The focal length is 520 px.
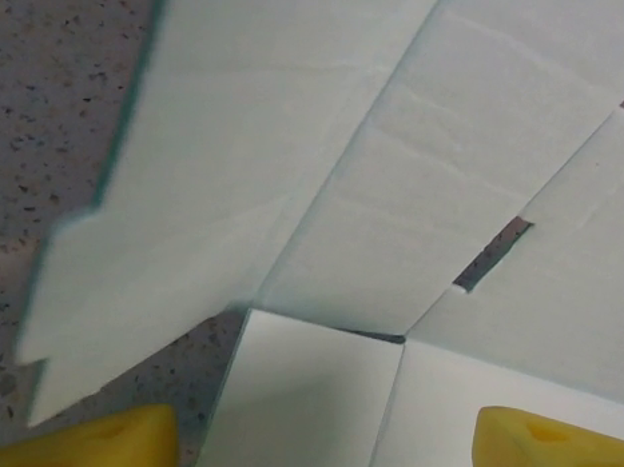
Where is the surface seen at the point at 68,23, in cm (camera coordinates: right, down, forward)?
(-8.5, -7.3, 18.2)

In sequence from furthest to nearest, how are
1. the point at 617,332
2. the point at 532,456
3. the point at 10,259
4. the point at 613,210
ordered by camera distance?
the point at 10,259 > the point at 617,332 > the point at 613,210 > the point at 532,456

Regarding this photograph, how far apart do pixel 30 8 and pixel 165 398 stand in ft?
0.454

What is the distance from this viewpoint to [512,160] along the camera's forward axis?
8.4 cm

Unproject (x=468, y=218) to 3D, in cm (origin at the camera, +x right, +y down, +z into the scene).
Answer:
(2.8, -0.3, 9.2)

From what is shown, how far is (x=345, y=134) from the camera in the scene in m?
0.077

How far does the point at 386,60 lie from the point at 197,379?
0.111 m

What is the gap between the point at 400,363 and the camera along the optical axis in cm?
11.6

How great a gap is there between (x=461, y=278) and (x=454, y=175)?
33 millimetres

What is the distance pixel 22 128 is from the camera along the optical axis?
0.516ft

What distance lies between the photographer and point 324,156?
77 mm

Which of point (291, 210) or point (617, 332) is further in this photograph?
point (617, 332)

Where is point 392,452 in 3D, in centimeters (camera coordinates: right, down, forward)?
(1.8, 5.0, 11.7)

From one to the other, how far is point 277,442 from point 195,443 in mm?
51

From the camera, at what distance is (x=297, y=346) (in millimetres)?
99

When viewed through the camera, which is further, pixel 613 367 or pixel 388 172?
pixel 613 367

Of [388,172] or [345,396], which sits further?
[345,396]

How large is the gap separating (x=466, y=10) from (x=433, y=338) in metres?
0.075

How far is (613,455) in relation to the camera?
0.070 meters

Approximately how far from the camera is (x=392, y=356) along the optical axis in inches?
4.52

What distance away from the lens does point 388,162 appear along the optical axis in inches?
3.21

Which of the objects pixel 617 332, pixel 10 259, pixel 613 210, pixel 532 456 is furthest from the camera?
pixel 10 259
